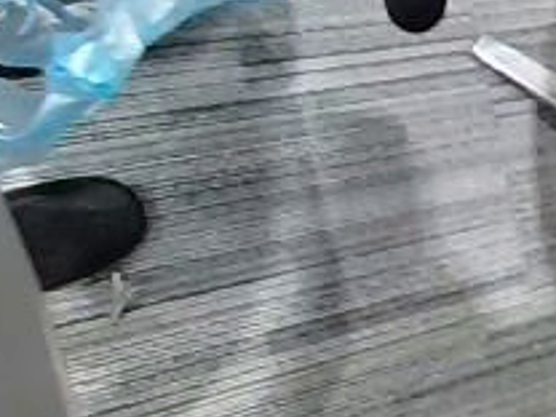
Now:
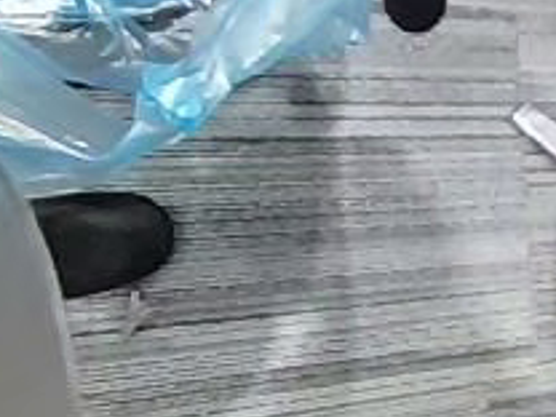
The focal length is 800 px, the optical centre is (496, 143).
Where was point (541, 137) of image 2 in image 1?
[504, 67]
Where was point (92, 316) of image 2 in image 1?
[76, 304]
